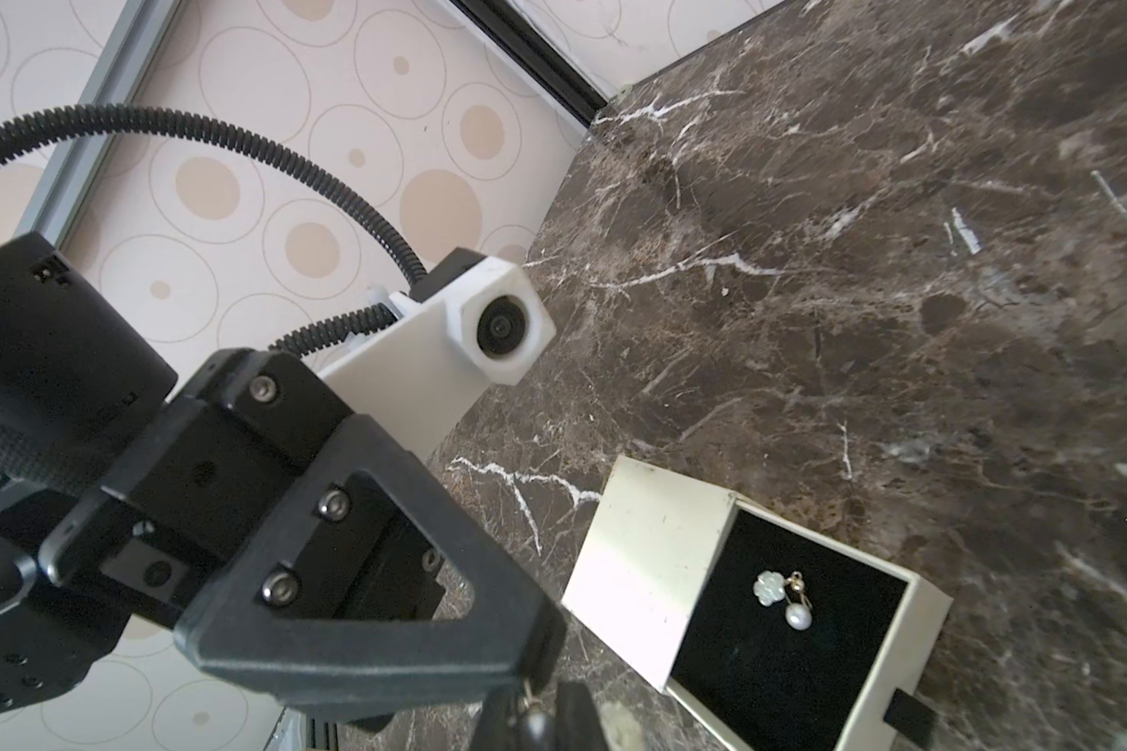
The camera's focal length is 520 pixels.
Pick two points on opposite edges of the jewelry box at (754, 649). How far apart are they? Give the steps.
Actual size: about 15.0 cm
Edge pixels: (573, 568), (931, 729)
Apparent size = sqrt((931 - 573)^2 + (729 - 568)^2) = 393 px
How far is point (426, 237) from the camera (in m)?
0.645
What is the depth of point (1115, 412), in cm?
15.5
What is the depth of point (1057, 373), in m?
0.169
